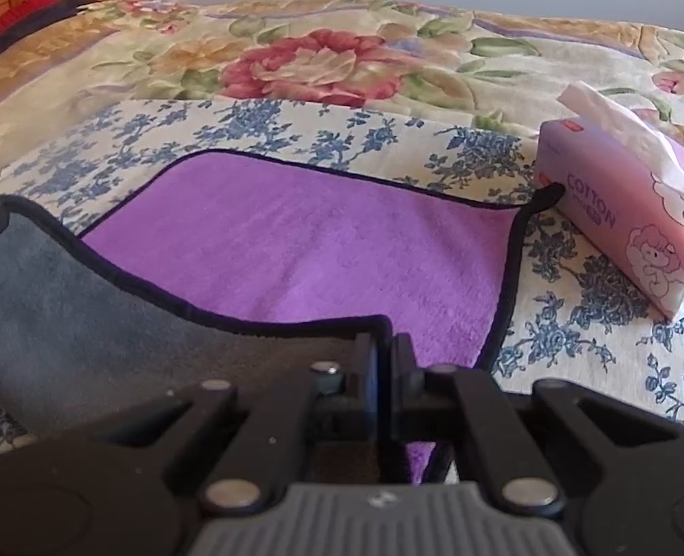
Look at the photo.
the surface at column 58, row 192 camera depth: 16 inches
depth excess of the surface at column 416, row 5 over the surface at column 570, row 210: 17 inches
the surface at column 450, row 288–the surface at column 571, row 60 distance: 19 inches
farther of the surface at column 279, row 150 and the surface at column 450, row 288: The surface at column 279, row 150
depth at the surface at column 571, row 60: 23 inches
